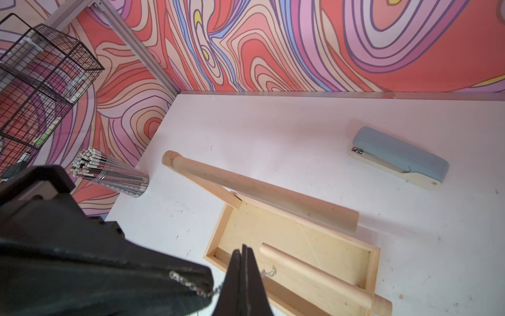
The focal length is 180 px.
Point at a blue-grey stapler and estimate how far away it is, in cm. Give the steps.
Position in the image: (379, 149)
Edge pixels: (392, 173), (406, 142)
Size in the image = sqrt((406 - 392)^2 + (173 - 142)^2) = 34 px
Actual size: about 6.1 cm
Distance = focal length * actual size / size in the image = 180 * 6.1 / 34 = 32.3 cm
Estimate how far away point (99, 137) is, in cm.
61.1
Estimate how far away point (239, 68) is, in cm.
58.1
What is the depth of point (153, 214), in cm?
54.2
